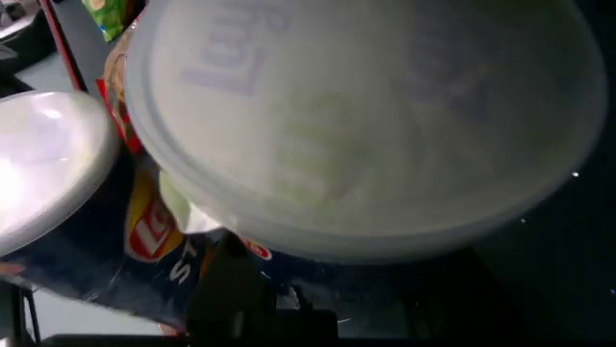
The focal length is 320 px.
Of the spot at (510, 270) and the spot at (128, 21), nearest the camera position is the spot at (510, 270).
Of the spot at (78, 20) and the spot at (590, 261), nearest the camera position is the spot at (590, 261).
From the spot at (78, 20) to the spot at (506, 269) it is 75.8 cm.
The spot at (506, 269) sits 25.7 cm from the camera.
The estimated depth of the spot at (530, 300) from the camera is 24.9 cm.
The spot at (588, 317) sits 23.5 cm from the camera.
